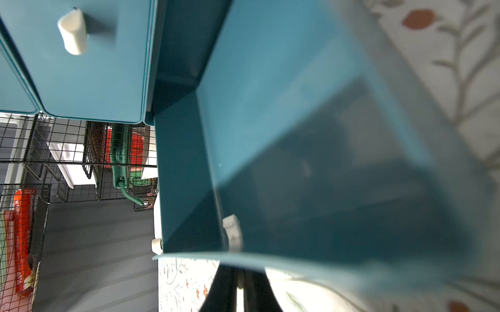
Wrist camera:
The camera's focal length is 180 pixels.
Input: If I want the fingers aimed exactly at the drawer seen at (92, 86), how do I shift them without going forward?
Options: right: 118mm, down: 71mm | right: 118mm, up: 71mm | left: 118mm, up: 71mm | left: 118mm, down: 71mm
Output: left: 118mm, up: 71mm
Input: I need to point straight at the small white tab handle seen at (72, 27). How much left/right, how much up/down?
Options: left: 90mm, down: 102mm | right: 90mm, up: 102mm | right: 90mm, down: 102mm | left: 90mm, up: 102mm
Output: left: 90mm, up: 102mm
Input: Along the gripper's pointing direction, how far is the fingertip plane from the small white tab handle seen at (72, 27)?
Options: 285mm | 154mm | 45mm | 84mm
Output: 45mm
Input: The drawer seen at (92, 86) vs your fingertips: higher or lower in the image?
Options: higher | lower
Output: higher
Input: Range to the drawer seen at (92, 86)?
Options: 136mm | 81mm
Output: 136mm
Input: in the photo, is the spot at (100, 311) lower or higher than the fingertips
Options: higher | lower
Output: lower
